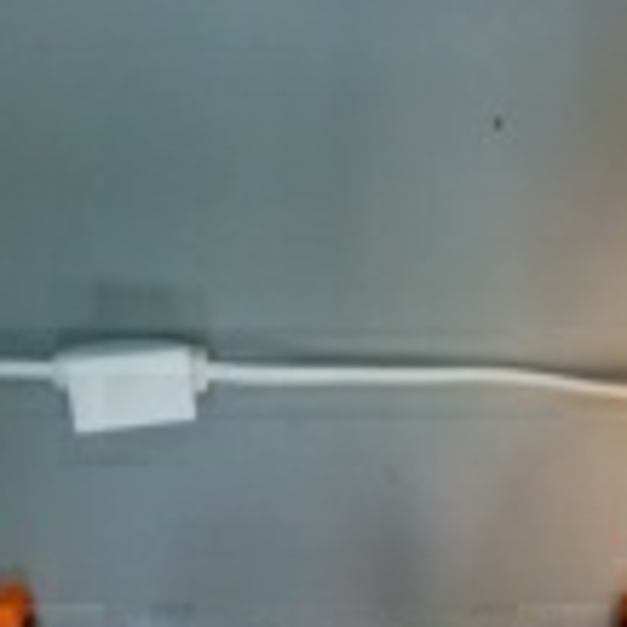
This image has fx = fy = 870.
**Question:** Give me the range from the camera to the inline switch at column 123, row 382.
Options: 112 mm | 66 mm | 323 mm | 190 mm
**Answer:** 323 mm

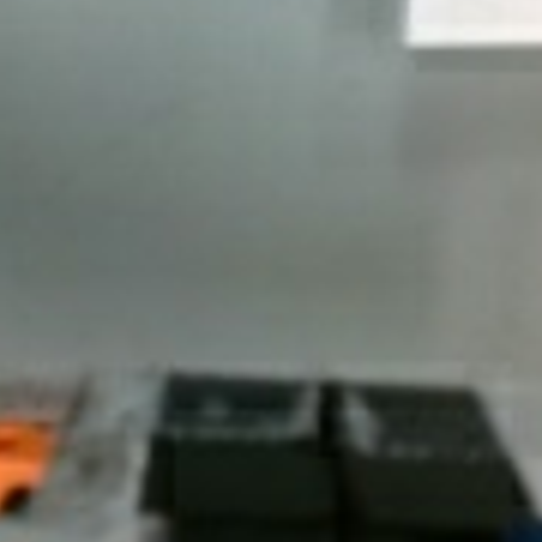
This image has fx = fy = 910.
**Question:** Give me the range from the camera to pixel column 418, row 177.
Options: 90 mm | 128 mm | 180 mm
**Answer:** 180 mm

